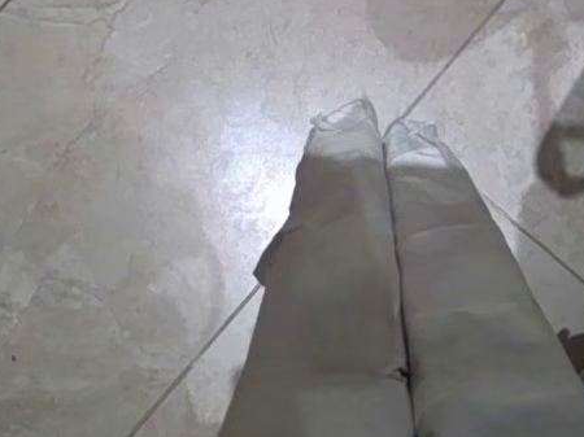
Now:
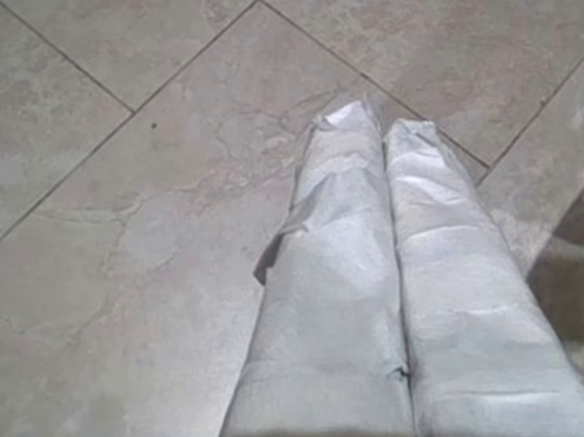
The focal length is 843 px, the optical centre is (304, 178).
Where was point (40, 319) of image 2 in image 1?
[22, 137]
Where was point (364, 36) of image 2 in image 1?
out of view
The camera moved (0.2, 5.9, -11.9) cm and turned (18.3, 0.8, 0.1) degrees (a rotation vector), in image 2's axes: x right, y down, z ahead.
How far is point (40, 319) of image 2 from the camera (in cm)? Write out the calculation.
Same point in image 1: (22, 137)
Lens distortion: small
With the camera's turn undone = (22, 137) rotated by (-18.3, -0.8, -0.1) degrees = (-2, 413)
Shift in y = 413 - 319 = 94 px
Pixels from centre = 413 - 178 = 235 px
Depth = (focal length · move down - pixels from centre · move ahead) / shift = (843 · 5.9 - 235 · (-11.9)) / 94 = (4973.7 - (-2796.5)) / 94 = 7770.2 / 94 = 82.7 cm
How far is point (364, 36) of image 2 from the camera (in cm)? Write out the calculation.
Same point in image 1: out of view, so can't triangulate
Depth by eye ≈ 97.6 cm
